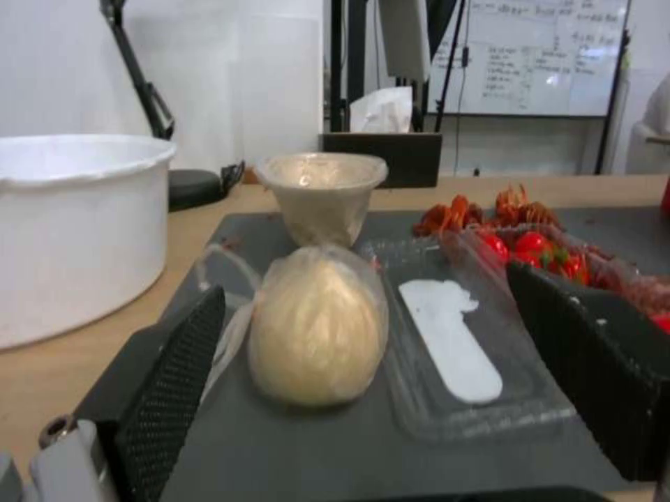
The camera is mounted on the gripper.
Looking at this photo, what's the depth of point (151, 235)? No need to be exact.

About 297 mm.

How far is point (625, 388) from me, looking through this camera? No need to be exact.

About 71 mm.

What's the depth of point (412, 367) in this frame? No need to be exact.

About 220 mm.

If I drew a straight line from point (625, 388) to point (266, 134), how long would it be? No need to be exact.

About 661 mm.

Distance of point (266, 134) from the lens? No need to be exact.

About 670 mm.

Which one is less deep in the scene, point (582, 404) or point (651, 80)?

Point (582, 404).

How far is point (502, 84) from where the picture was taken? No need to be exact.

About 2448 mm.

